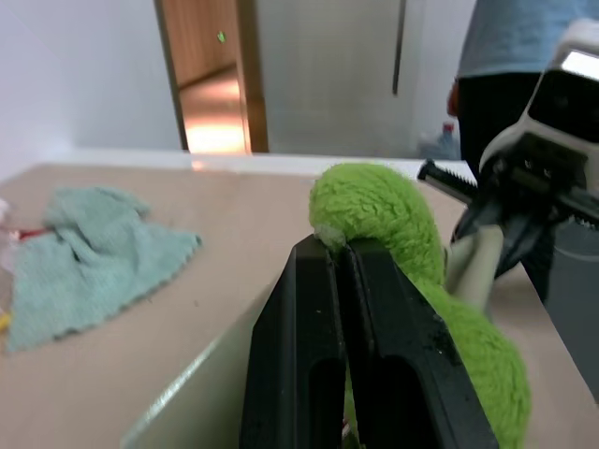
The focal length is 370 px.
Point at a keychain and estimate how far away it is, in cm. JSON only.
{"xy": [374, 220], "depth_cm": 8.7}
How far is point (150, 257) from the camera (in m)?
0.39
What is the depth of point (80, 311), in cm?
33.0
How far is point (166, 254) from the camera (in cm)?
40.0
